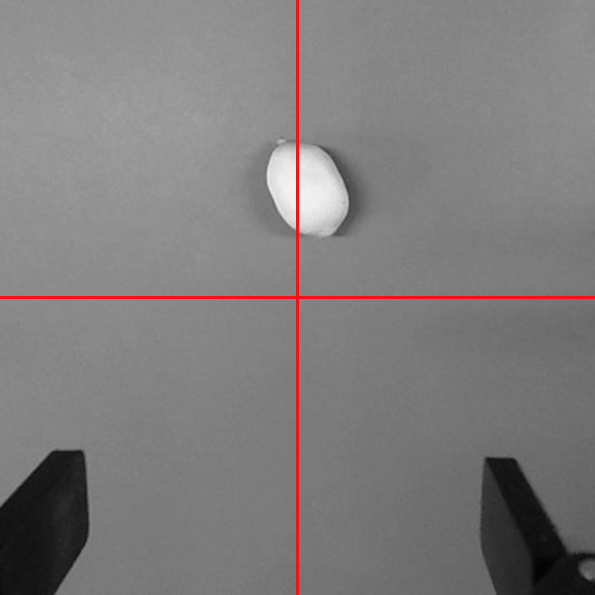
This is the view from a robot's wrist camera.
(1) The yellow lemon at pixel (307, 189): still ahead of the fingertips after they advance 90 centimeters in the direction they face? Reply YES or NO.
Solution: NO
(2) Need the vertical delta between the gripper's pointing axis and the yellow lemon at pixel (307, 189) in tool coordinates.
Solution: Up: 6.6 centimeters
